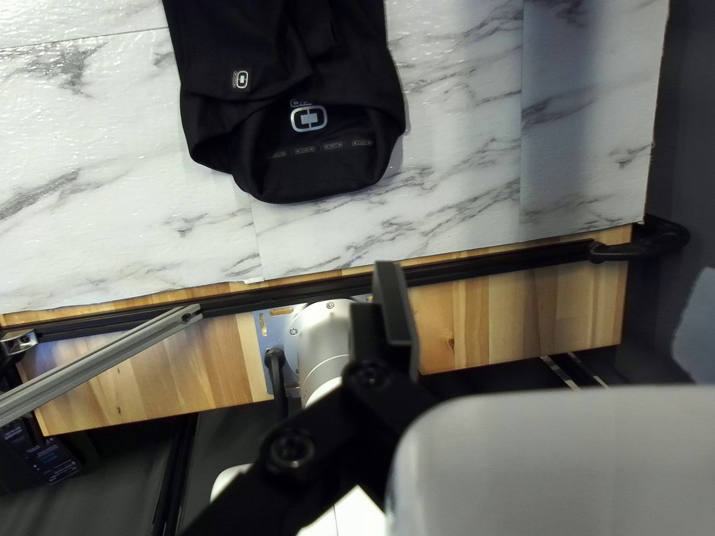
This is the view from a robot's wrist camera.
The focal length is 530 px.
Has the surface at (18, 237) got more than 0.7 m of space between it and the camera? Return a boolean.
false
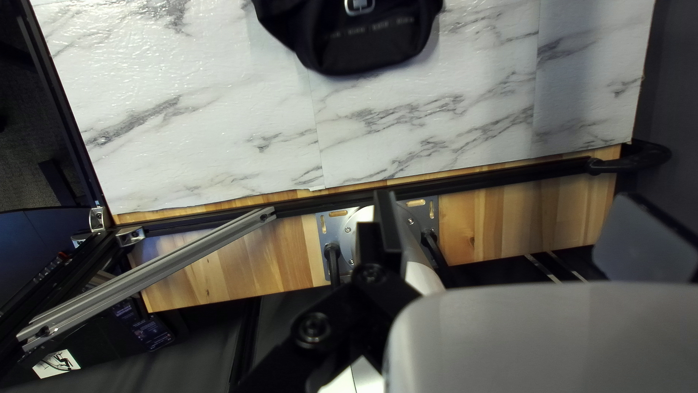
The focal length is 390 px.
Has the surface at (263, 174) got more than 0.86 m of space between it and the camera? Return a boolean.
false
